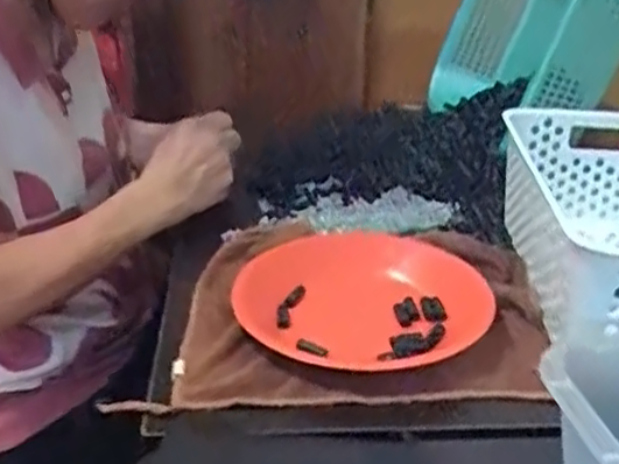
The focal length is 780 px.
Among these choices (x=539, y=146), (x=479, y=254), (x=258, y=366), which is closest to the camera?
(x=258, y=366)

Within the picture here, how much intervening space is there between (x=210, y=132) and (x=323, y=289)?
0.238m

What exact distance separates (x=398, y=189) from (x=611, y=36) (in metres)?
0.304

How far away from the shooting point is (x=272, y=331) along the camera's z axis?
60.6cm

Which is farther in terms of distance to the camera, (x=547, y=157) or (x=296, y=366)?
(x=547, y=157)

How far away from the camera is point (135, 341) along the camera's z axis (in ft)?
2.921

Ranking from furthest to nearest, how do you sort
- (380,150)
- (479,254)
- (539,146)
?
1. (380,150)
2. (539,146)
3. (479,254)

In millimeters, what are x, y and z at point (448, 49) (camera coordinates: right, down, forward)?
(217, -286, 1238)

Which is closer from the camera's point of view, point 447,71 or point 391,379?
point 391,379

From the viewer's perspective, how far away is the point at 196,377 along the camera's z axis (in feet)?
1.820

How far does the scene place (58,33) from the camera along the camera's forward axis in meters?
1.065

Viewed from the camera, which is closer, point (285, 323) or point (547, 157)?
point (285, 323)

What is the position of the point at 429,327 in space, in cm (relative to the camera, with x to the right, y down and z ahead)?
(9.2, 7.3, 60.8)

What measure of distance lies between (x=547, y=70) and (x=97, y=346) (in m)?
0.593

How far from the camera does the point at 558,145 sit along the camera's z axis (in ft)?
2.564

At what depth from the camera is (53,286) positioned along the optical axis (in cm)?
67.2

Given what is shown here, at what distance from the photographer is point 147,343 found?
895 mm

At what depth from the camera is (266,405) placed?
1.743ft

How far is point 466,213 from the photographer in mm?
809

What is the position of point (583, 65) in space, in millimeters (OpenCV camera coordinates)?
(313, -190, 908)

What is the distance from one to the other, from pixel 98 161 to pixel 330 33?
0.611m

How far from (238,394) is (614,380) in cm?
25.3

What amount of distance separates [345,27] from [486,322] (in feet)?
3.034
